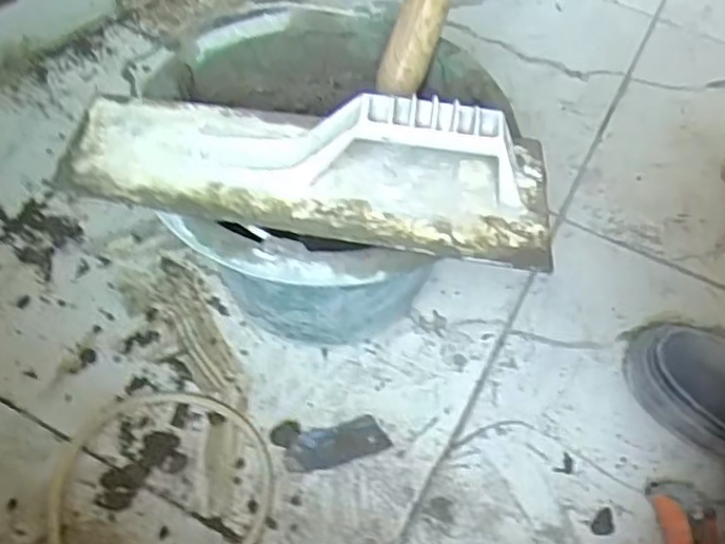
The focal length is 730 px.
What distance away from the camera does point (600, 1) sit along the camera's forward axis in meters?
0.98

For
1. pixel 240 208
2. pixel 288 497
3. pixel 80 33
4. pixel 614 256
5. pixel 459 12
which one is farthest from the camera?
pixel 459 12

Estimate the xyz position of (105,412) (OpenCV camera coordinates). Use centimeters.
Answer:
(-18.6, 10.2, 52.7)

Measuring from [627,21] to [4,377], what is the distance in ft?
2.79

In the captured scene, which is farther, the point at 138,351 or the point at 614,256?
the point at 614,256

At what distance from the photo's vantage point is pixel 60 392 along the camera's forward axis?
21.14 inches

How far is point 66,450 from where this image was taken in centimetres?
50.9

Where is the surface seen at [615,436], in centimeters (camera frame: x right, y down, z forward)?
(19.5, 12.7, 56.0)

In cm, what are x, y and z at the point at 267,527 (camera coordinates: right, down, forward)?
(-6.4, 17.2, 49.1)

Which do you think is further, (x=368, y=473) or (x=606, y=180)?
(x=606, y=180)

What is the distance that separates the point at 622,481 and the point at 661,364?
0.09 meters

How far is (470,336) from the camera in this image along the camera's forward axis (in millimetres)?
605

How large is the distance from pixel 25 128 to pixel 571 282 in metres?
0.54

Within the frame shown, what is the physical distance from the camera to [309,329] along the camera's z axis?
541 mm

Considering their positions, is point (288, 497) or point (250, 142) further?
point (288, 497)

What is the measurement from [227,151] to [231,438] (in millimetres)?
209

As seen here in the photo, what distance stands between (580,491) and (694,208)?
34.9cm

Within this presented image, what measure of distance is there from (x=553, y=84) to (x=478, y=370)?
40.6cm

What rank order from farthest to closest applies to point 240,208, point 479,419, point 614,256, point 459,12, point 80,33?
point 459,12
point 80,33
point 614,256
point 479,419
point 240,208

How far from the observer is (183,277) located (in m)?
0.61

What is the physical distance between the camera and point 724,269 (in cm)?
68.2

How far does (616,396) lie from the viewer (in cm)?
58.2

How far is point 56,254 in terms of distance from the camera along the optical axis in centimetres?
61.4
